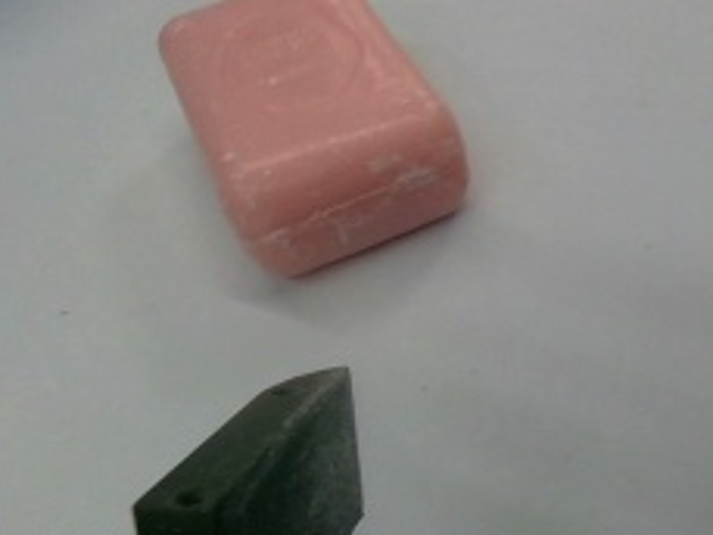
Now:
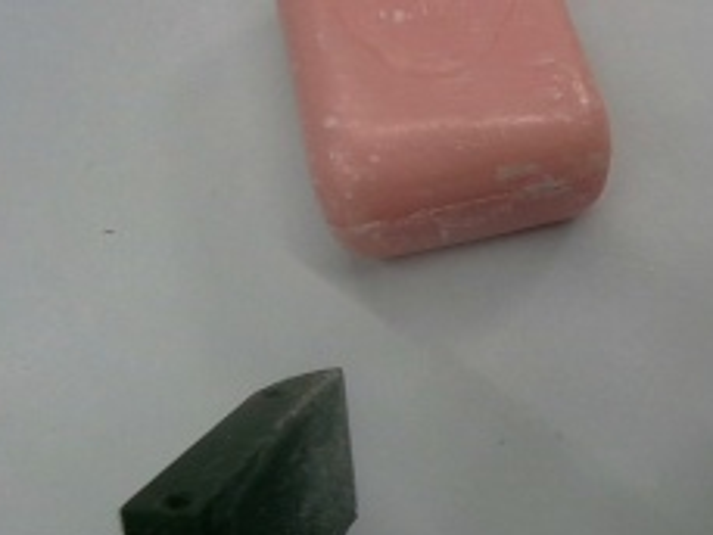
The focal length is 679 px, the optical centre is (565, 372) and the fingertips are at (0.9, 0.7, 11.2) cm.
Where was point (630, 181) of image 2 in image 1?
[496, 180]
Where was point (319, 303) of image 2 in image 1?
[251, 324]
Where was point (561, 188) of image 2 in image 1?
[429, 176]
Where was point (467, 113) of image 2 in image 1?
[336, 129]
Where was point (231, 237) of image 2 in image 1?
[169, 293]
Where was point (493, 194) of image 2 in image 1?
[372, 189]
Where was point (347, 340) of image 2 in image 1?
[281, 347]
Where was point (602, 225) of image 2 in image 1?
[479, 215]
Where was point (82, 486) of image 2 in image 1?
[58, 513]
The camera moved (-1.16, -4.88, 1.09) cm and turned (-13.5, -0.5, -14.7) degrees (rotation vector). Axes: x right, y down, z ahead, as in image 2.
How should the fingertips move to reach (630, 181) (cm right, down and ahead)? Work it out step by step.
Match in image 1: (496, 180)
Lens distortion: small
With the camera's turn undone = (496, 180) rotated by (13.5, 0.5, 14.7) degrees = (573, -19)
Parallax in y = -19 - 181 = -200 px
Pixels from centre = -19 - 372 = -391 px
Depth = (focal length · move down - pixels from centre · move ahead) / parallax = (679 · (-4.88) - (-391) · 1.09) / (-200) = (-3313.52 - (-426.19)) / (-200) = -2887.33 / (-200) = 14.4 cm
Right of the camera = (x - centre x) · depth / focal length = (630 - 565) · 14.4 / 679 = 1.4 cm
Down from the camera = (y - centre y) · depth / focal length = (181 - 372) · 14.4 / 679 = -4.1 cm
Offset = (right, down, depth) - fingertips = (1.4, -4.1, 14.4) - (0.9, 0.7, 11.2) = (0.5, -4.8, 3.2) cm
Would closing now pinch that exact spot? no
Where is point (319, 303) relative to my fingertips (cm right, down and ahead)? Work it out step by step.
Match in image 1: (251, 324)
Lens distortion: small
With the camera's turn undone = (251, 324) rotated by (13.5, 0.5, 14.7) degrees = (284, 76)
Parallax in y = 76 - 303 = -227 px
Pixels from centre = 76 - 372 = -296 px
Depth = (focal length · move down - pixels from centre · move ahead) / parallax = (679 · (-4.88) - (-296) · 1.09) / (-227) = (-3313.52 - (-322.64)) / (-227) = -2990.88 / (-227) = 13.2 cm
Right of the camera = (x - centre x) · depth / focal length = (319 - 565) · 13.2 / 679 = -4.8 cm
Down from the camera = (y - centre y) · depth / focal length = (303 - 372) · 13.2 / 679 = -1.3 cm
Offset = (right, down, depth) - fingertips = (-4.8, -1.3, 13.2) - (0.9, 0.7, 11.2) = (-5.7, -2.0, 2.0) cm
Would closing now pinch that exact spot? no
